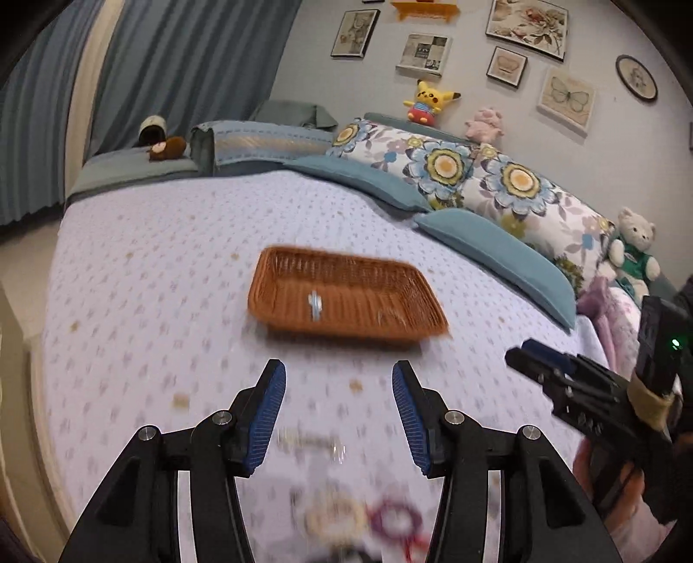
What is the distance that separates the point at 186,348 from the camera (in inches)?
11.68

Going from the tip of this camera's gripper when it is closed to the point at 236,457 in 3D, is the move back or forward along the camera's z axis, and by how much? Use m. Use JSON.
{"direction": "back", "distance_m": 0.066}

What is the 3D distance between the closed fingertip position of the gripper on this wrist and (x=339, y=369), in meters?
0.23

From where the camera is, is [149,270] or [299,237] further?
[299,237]

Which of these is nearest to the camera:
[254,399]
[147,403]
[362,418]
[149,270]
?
[254,399]

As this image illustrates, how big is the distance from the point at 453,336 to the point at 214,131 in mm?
1131

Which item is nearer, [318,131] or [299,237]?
[299,237]

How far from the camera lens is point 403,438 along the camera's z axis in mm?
281

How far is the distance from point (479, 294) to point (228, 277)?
594mm

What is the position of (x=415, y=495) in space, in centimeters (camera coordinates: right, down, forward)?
(8.0, 21.2, 21.8)

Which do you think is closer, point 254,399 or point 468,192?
point 254,399

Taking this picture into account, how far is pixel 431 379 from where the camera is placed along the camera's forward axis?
36.9 centimetres

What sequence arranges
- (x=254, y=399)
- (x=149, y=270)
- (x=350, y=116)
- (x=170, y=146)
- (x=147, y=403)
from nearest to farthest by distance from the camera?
(x=254, y=399)
(x=147, y=403)
(x=149, y=270)
(x=170, y=146)
(x=350, y=116)

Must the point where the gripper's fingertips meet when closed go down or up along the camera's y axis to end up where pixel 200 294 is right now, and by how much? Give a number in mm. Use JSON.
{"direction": "up", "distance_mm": 38}

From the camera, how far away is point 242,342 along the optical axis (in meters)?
0.34

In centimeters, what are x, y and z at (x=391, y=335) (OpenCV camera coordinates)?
(6.7, 5.3, 34.7)

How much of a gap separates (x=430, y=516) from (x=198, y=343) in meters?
0.34

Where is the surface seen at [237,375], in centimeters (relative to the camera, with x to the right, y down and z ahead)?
(-12.4, 9.5, 29.4)

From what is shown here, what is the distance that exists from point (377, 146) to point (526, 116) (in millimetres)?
784

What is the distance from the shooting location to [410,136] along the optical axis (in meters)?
1.04

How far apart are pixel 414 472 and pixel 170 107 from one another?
96.86 inches

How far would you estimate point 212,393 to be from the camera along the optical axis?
262 millimetres

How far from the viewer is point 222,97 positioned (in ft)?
5.32

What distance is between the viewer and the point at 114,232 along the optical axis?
0.44 metres

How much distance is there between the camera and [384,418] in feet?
0.99

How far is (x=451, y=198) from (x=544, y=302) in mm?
561

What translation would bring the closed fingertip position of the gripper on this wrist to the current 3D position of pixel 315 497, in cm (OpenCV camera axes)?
(-2.4, 15.6, 6.9)
